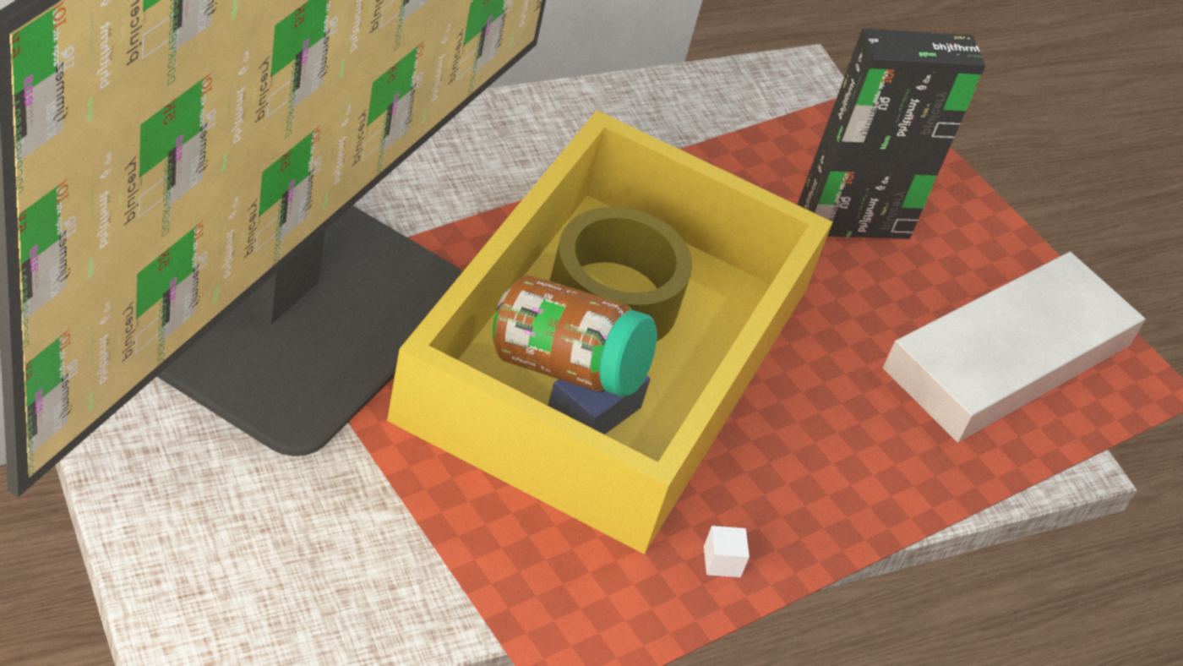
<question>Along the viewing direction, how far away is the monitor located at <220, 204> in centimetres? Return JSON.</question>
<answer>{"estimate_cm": 116}</answer>
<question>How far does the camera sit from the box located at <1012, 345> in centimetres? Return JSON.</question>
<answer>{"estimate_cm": 144}</answer>
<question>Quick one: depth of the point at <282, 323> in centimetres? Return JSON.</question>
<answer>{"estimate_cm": 135}</answer>
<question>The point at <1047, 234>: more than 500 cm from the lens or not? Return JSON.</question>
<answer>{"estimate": false}</answer>
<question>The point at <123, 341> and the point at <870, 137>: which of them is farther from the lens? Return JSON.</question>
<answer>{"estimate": "point at <870, 137>"}</answer>
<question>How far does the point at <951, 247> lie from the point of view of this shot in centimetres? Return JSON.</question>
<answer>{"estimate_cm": 156}</answer>
